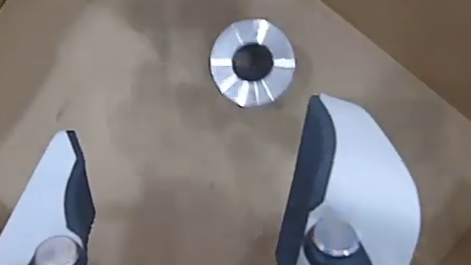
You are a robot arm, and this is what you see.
the short metal cylinder @ (x=250, y=60) est. width ... 4.0 cm.
